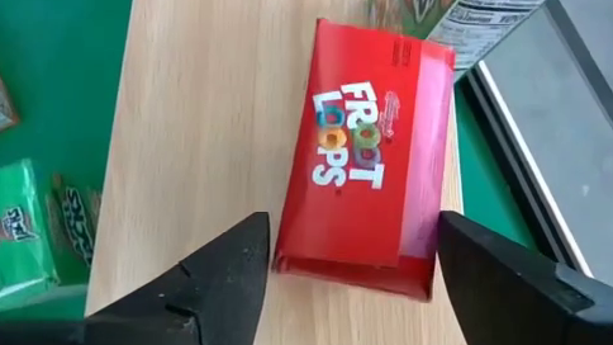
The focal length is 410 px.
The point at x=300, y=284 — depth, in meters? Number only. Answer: 0.213
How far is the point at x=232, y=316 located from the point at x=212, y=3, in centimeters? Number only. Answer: 21.7
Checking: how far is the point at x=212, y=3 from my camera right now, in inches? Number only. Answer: 9.7
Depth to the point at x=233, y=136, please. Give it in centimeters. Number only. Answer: 22.8
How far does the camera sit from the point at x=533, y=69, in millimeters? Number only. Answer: 1404
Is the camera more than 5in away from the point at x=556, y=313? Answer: No
